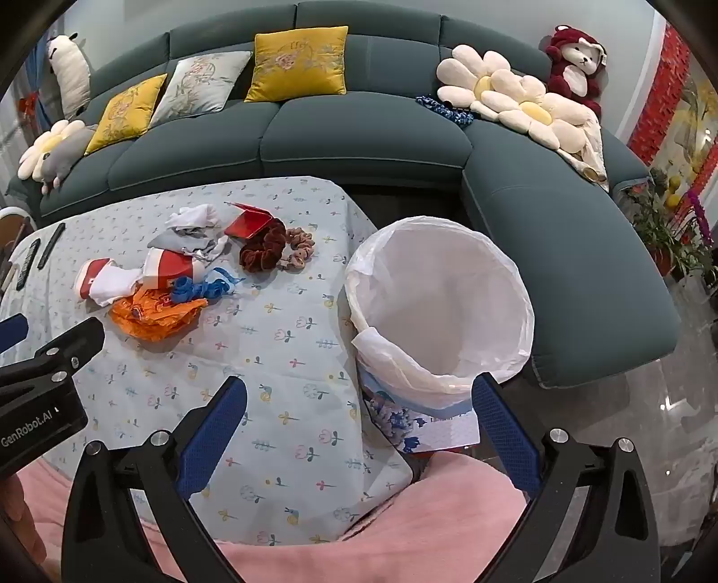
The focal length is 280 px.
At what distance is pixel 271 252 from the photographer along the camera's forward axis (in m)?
0.343

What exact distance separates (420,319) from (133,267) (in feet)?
1.783

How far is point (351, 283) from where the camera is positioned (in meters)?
0.327

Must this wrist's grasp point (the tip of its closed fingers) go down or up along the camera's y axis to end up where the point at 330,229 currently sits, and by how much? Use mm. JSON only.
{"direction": "up", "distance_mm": 148}

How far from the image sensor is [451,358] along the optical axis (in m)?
0.507

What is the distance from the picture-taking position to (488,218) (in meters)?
0.680

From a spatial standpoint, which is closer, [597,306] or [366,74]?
[597,306]

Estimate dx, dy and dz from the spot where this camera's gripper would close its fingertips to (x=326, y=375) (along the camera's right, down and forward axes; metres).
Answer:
(-0.038, 0.044, 0.166)

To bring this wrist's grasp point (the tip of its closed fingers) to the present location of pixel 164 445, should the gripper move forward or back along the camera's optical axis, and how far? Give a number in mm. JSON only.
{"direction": "back", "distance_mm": 70}

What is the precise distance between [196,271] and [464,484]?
1.290ft

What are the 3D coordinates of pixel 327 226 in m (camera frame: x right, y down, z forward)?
(-0.052, -0.117, 0.422)

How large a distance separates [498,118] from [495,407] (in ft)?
4.241

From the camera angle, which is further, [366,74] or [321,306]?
[366,74]

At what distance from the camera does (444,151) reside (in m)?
0.795

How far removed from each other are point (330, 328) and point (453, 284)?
0.830 ft

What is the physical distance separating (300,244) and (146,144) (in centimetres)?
101.9

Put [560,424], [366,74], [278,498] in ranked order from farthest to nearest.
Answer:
[366,74], [560,424], [278,498]

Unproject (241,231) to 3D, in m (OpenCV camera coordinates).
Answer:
(-0.176, -0.104, 0.376)

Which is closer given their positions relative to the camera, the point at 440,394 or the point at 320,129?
the point at 440,394

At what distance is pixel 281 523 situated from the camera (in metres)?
0.204

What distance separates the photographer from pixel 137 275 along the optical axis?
1.032ft

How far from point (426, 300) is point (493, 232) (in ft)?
1.035

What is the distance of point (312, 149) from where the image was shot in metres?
0.769

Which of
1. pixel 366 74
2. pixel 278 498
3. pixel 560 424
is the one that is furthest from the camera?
pixel 366 74

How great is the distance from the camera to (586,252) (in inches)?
20.36

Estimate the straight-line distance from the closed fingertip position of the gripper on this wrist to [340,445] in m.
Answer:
0.168

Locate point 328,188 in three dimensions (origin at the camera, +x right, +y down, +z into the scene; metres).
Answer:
(-0.060, -0.209, 0.482)
